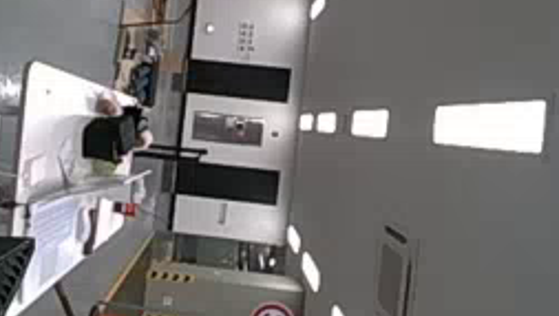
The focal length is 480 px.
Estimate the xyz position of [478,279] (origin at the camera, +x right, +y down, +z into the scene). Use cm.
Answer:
(115.7, 71.1, 312.2)

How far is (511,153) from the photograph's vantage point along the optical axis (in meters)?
2.88

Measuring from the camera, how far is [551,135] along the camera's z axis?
257.1cm

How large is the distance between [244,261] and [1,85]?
7725 mm

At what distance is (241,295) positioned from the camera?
7413mm

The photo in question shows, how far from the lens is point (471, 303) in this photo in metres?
3.18

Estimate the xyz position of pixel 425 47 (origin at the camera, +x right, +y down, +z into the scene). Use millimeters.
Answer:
(1188, -926, 4112)

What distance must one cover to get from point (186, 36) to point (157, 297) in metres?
4.79

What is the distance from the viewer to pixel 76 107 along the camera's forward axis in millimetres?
1335

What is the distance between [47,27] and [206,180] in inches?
264.28

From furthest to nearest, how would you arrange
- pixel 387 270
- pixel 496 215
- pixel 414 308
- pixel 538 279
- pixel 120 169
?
pixel 387 270 > pixel 414 308 > pixel 496 215 > pixel 538 279 > pixel 120 169

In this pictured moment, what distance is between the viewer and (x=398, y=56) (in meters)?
4.69

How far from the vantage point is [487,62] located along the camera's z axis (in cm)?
318.5

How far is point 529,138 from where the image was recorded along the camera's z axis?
2.74 metres

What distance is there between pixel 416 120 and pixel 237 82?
18.257ft

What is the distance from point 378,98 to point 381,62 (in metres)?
0.39

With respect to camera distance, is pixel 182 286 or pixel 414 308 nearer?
pixel 414 308

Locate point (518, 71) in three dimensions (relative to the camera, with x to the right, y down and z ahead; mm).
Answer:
(1318, -493, 2862)

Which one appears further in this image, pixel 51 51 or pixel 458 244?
pixel 458 244

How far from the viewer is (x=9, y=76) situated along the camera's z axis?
91.07 inches

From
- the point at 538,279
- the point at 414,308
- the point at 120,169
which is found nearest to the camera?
the point at 120,169

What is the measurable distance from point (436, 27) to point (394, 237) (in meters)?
1.83

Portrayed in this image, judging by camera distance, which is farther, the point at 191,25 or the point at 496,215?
the point at 191,25
